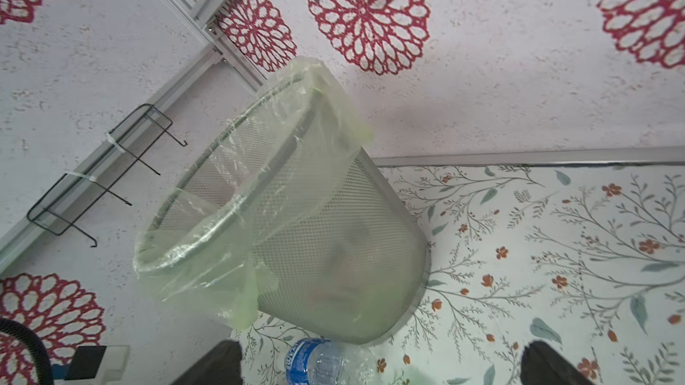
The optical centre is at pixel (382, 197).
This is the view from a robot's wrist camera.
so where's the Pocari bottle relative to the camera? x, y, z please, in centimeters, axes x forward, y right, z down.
(38.4, -6.6, 21.7)

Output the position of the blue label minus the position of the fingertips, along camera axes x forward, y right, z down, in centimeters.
(31.0, -11.4, 15.4)

